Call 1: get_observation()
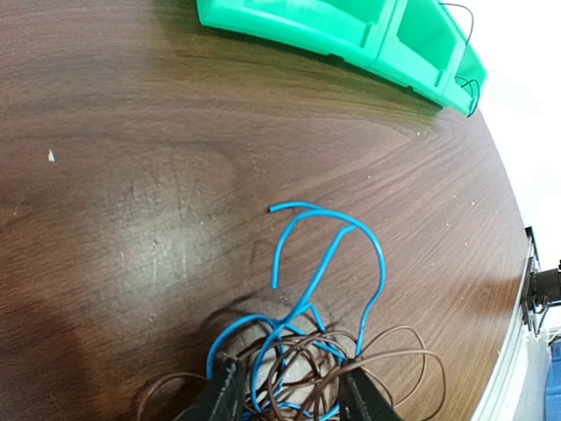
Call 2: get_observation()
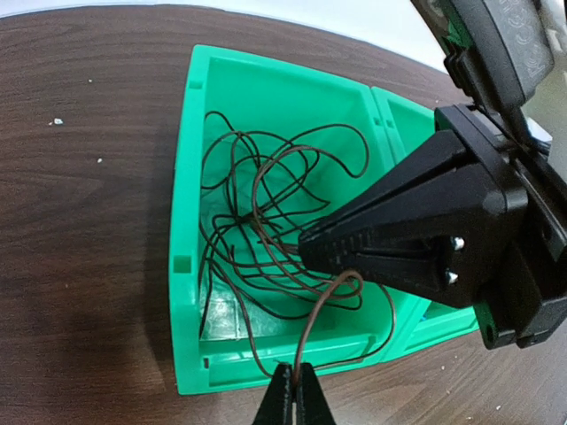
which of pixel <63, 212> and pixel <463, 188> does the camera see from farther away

pixel <63, 212>

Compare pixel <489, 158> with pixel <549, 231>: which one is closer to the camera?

pixel <549, 231>

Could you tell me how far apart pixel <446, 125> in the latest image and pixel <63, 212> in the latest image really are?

22.3 cm

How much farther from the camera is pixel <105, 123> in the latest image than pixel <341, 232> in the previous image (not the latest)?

3.2 cm

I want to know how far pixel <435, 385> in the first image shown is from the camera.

17.3 cm

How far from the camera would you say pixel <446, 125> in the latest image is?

11.5 cm

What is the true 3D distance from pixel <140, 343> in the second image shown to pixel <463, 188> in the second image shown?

17.8 cm

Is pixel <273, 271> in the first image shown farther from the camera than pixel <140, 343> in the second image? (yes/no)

no

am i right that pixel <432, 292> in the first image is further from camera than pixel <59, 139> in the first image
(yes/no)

yes

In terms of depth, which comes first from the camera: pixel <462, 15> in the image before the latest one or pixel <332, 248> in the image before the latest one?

pixel <332, 248> in the image before the latest one

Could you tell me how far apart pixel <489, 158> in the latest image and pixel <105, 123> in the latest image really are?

23.9 cm

